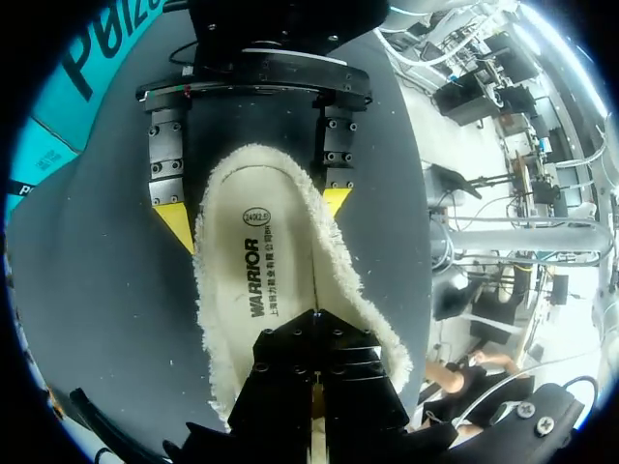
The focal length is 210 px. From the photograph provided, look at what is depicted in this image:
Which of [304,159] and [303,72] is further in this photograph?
[304,159]

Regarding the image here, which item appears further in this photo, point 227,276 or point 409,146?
point 409,146

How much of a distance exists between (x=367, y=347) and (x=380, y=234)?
148 millimetres

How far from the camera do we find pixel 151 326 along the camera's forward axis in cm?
11.7

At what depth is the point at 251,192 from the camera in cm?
11.1

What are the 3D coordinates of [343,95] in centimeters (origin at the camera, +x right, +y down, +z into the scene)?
(2.1, -8.4, 10.6)

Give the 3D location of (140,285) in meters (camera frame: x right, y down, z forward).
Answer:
(-0.136, 0.044, 0.118)

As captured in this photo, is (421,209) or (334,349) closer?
(334,349)

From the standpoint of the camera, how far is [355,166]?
20.2 cm

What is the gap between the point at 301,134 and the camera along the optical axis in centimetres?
18.1

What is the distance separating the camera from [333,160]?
12.8 centimetres

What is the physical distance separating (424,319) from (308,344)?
0.224 m

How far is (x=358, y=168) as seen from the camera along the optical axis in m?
0.204

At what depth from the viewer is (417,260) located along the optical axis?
0.740 feet

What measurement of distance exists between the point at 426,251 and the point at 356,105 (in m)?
0.204

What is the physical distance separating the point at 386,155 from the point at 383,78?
155 mm

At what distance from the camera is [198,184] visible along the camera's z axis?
0.469 feet

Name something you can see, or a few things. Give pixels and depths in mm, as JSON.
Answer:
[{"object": "fleece-edged insole", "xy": [275, 290], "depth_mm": 116}]
